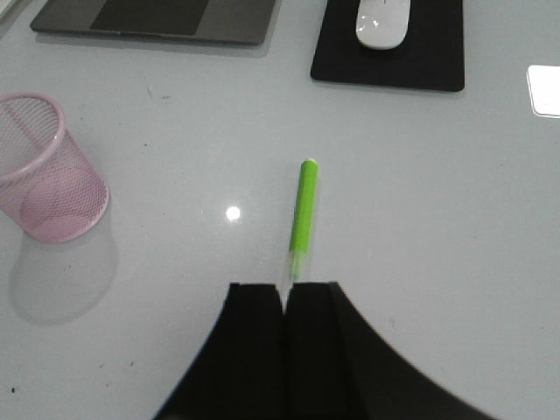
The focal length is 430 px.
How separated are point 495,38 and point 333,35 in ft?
0.605

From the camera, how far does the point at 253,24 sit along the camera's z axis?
0.527 metres

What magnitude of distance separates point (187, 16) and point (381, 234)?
1.219 ft

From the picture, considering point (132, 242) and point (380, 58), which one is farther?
point (380, 58)

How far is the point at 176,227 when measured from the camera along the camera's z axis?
38.9cm

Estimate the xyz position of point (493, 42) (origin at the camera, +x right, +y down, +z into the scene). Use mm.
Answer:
(247, -180, 496)

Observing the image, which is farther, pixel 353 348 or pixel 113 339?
pixel 113 339

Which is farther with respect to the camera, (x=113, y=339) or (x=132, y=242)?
(x=132, y=242)

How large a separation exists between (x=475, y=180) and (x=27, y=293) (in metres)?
0.402

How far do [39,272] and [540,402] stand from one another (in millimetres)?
398

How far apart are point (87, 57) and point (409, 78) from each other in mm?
380

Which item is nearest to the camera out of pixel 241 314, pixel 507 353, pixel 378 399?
pixel 378 399

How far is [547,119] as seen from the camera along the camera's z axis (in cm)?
42.9

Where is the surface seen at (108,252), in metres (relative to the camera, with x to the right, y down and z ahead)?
(-0.147, 0.046, 0.379)

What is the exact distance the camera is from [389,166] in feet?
1.346

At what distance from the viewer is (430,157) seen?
0.413 meters

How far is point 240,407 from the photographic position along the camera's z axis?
7.1cm

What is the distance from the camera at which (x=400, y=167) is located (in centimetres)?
40.9

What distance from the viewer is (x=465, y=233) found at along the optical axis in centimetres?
36.7

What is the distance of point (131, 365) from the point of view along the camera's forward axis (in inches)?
12.84

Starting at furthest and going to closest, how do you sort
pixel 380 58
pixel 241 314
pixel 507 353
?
pixel 380 58, pixel 507 353, pixel 241 314

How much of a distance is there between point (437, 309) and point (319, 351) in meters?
0.274

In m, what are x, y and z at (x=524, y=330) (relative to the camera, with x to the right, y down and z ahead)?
(0.182, 0.096, 0.320)
